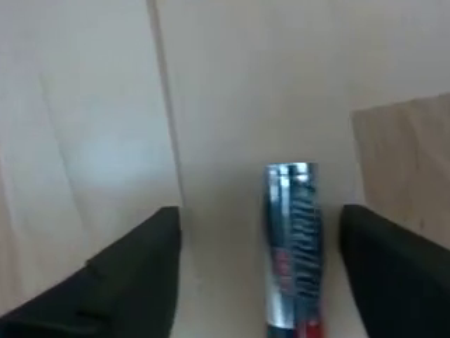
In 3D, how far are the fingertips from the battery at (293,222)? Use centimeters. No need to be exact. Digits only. 2
